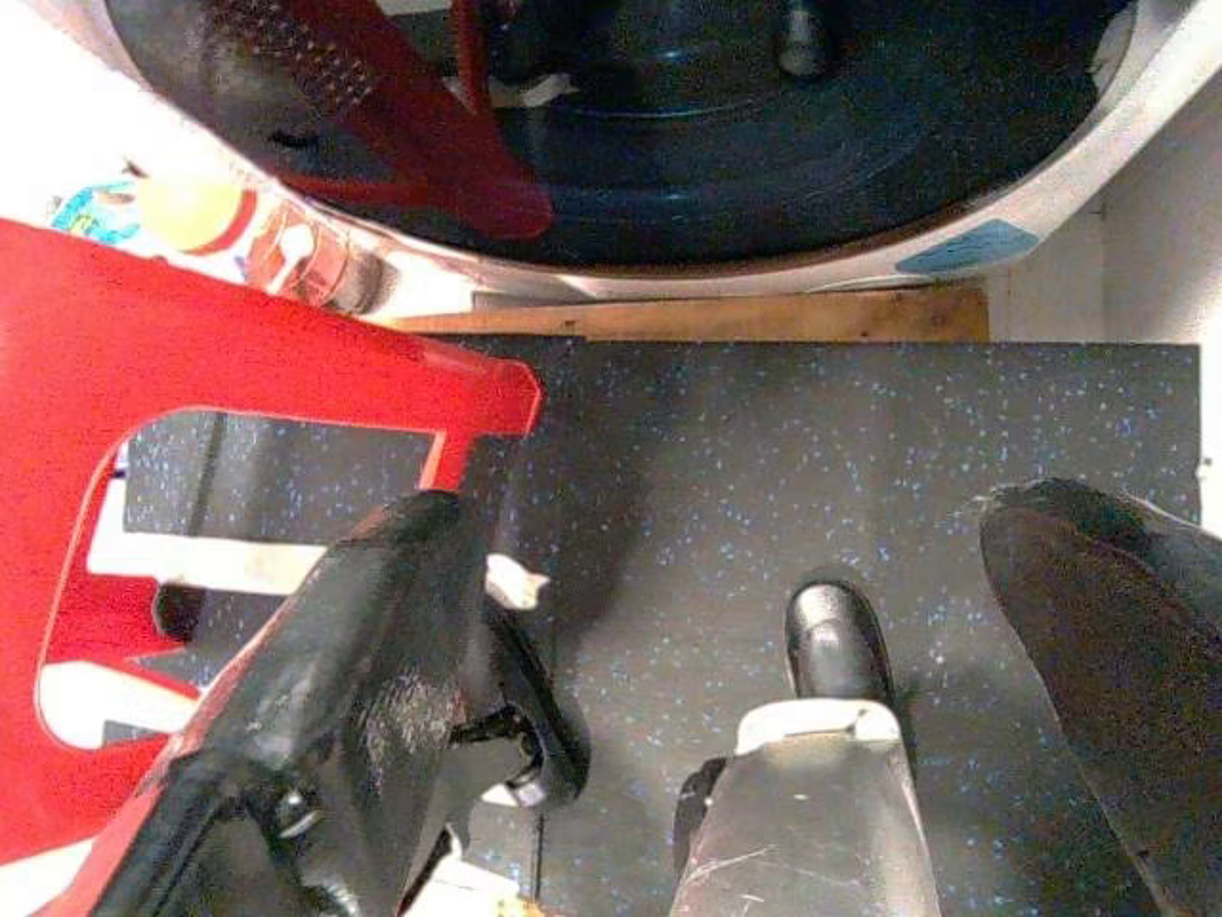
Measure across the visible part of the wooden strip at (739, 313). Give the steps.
True span ≈ 49.4 cm
Edges: (449, 313), (986, 313)
Span in the image = 986 - 449 = 537 px
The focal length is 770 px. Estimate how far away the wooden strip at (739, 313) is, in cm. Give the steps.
Depth = focal length · true span / span in the image = 770 · 49.4 / 537 = 70.8 cm
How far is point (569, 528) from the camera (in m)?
0.66
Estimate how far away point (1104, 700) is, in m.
0.08
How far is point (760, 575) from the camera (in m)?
0.62
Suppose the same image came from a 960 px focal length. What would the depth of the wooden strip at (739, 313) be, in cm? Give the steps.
Depth = focal length · true span / span in the image = 960 · 49.4 / 537 = 88.3 cm
